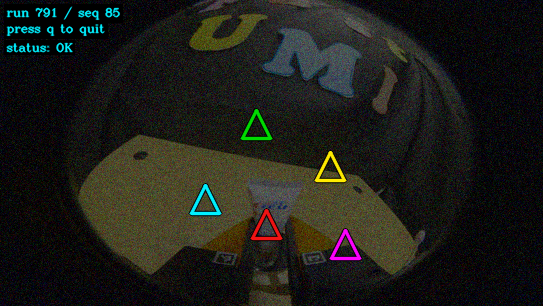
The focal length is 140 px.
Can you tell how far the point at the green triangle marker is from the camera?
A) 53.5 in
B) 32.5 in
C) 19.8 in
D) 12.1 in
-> C) 19.8 in
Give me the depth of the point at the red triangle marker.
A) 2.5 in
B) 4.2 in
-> B) 4.2 in
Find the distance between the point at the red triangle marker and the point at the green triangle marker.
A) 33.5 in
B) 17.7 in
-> B) 17.7 in
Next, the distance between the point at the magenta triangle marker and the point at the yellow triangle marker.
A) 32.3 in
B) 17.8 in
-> B) 17.8 in
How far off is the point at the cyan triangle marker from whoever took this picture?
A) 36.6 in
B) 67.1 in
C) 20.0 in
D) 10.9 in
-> D) 10.9 in
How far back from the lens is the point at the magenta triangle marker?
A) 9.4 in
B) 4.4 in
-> A) 9.4 in
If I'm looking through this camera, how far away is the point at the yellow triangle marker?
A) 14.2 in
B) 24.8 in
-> B) 24.8 in
